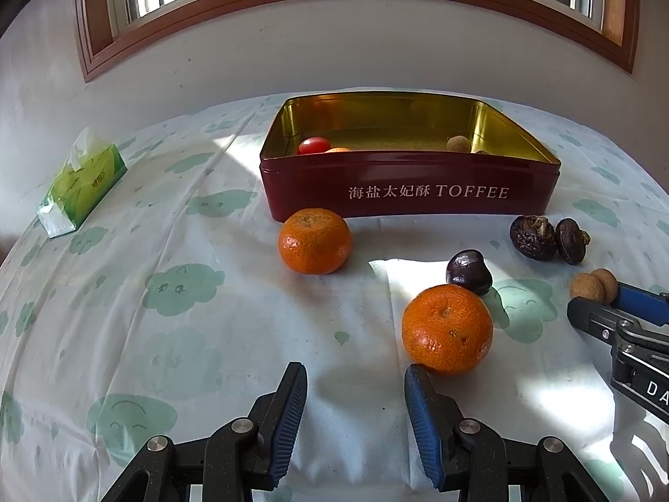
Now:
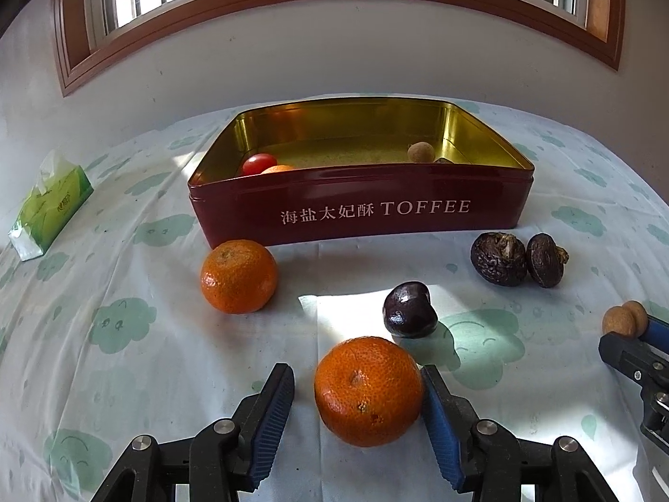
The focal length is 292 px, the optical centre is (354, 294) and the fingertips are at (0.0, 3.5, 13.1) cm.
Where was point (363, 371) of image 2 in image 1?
[451, 305]
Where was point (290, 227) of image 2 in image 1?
[355, 202]
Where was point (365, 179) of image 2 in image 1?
[416, 163]
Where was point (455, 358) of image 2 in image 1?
[504, 316]
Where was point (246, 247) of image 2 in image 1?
[326, 214]
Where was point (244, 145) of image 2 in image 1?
[289, 130]
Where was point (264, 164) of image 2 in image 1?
[320, 146]
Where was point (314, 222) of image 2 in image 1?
[377, 199]
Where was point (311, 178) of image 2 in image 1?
[369, 159]
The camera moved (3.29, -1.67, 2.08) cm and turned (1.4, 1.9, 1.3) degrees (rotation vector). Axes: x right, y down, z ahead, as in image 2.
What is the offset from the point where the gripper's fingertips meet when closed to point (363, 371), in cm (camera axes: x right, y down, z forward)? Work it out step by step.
Match in image 1: (451, 305)
Lens distortion: small
With the camera's turn undone = (451, 305) rotated by (-1.4, -1.9, -1.3) degrees = (441, 310)
Parallax in x = 441 - 363 = 78 px
Pixels from centre = 441 - 354 = 87 px
Depth = (focal length * move right - pixels from centre * move ahead) / parallax = (292 * 3.29 - 87 * 2.08) / 78 = (960.68 - 180.96) / 78 = 779.72 / 78 = 10.0 cm
Right of the camera = (x - centre x) * depth / focal length = (363 - 354) * 10.0 / 292 = 0.3 cm
Down from the camera = (y - centre y) * depth / focal length = (371 - 294) * 10.0 / 292 = 2.6 cm
From the fingertips = (right, down, depth) - fingertips = (0.3, 2.6, 10.0) - (0.0, 3.5, 13.1) = (0.3, -0.9, -3.1) cm
Would closing now pinch that exact spot? maybe
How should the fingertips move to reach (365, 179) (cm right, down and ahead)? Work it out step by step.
Match in image 1: (416, 163)
Lens distortion: too large to triangulate
Estimated depth: about 15.6 cm
Right of the camera: about 0.6 cm
Down from the camera: about -6.5 cm
From the fingertips = (right, down, depth) - fingertips = (0.6, -6.5, 15.6) - (0.0, 3.5, 13.1) = (0.6, -10.0, 2.5) cm
Would closing now pinch that exact spot? no
